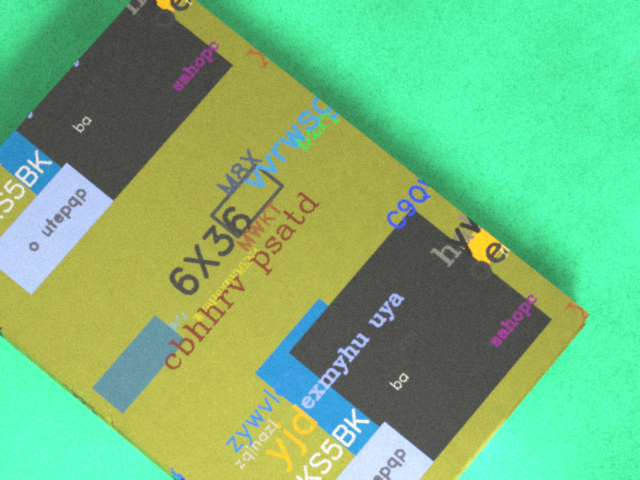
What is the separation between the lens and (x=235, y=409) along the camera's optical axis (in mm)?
1140

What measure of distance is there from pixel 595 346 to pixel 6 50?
27.3cm

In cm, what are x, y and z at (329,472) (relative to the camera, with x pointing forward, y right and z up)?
(113.3, 0.4, -9.2)

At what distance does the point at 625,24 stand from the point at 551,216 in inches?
3.51

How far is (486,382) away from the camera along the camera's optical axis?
114.3 centimetres

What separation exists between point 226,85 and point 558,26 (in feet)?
0.467

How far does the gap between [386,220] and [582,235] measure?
0.271 ft

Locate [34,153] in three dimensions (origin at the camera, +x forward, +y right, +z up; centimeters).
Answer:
(116.7, -11.6, 3.5)

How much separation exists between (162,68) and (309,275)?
0.106 m

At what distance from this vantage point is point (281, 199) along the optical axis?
1162 millimetres

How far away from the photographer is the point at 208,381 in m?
1.143

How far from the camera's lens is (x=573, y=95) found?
1.191 metres

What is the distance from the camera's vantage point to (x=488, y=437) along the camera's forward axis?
1154mm

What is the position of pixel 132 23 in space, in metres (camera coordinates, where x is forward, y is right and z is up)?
(1.181, -0.077, 0.089)

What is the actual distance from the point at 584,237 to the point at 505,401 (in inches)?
3.22

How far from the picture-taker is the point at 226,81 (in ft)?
3.853

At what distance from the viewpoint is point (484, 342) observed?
3.762 feet

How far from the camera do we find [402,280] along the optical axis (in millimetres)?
1153
